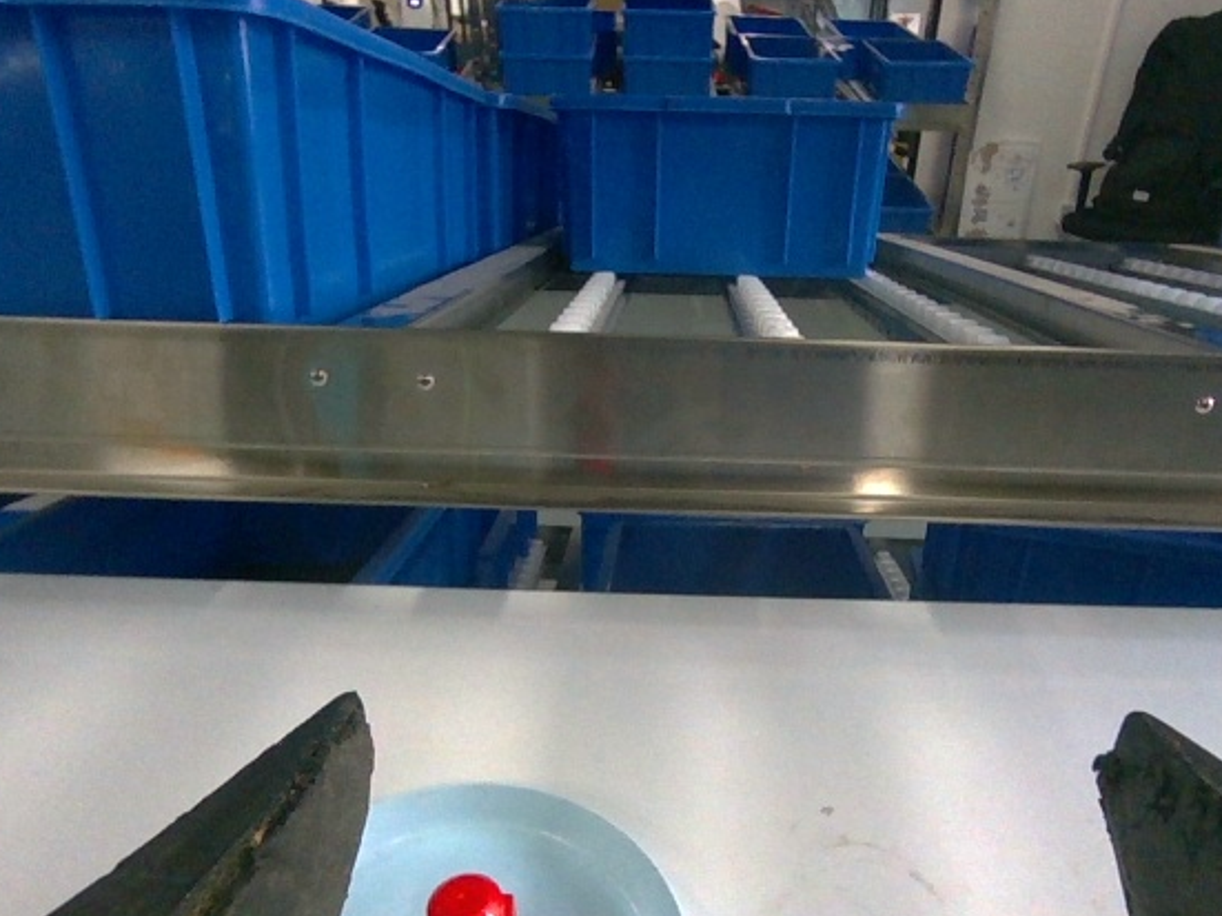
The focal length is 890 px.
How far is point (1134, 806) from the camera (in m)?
0.094
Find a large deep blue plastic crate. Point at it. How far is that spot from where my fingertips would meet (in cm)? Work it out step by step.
Where the fingertips would meet: pixel (733, 729), depth ≈ 10.1 cm
Large deep blue plastic crate: pixel (653, 200), depth ≈ 90.9 cm
Ahead = object depth - fingertip depth = 90.9 - 10.1 = 80.8 cm
Right of the fingertips ≈ -1.1 cm
Down from the fingertips ≈ -36.3 cm
Straight-line distance = √(ahead² + right² + down²) = √(80.8² + (-1.1)² + (-36.3)²) = 88.6 cm
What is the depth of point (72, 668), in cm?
49.6
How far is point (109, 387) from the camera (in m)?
0.468
